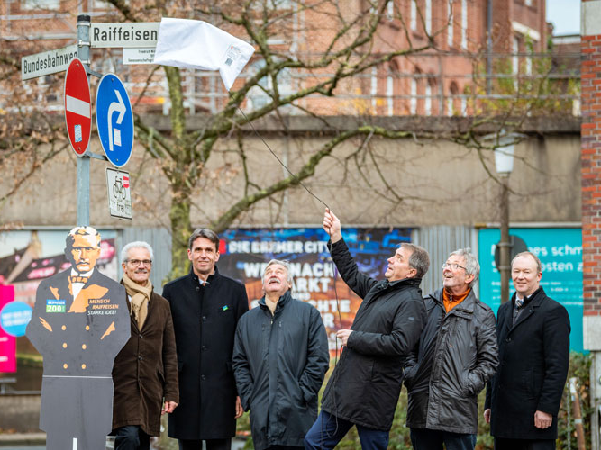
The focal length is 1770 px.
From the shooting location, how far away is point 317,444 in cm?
1269

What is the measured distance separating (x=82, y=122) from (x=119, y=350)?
173 cm

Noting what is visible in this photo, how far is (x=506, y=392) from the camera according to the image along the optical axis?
13.6m

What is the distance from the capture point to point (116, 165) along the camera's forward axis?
40.8 feet

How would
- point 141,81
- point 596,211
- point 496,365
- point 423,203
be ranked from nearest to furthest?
point 496,365 < point 596,211 < point 141,81 < point 423,203

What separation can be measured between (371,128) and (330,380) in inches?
430

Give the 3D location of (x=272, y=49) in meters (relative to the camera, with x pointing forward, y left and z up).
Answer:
(28.69, 0.45, 2.85)

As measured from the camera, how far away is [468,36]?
88.5ft

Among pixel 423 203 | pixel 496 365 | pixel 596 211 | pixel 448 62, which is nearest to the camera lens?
pixel 496 365

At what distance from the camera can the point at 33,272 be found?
30.2 m

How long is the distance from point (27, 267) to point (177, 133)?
333 inches

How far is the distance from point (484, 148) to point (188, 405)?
36.1ft

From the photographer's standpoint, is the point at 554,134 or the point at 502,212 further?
the point at 554,134

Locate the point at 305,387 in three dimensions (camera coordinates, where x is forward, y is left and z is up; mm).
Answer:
(13360, -34, -1226)

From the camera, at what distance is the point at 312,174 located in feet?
77.1

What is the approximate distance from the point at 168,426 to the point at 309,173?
32.1ft

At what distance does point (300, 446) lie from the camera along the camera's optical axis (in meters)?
13.3

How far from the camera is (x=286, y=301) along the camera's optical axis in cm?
1355

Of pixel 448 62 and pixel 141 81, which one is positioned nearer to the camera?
pixel 141 81

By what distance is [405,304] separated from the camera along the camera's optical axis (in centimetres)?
1248

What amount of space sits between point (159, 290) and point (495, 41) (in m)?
7.33

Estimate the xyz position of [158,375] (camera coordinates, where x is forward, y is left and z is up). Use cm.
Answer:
(1319, 106, -112)

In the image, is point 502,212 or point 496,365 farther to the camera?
point 502,212
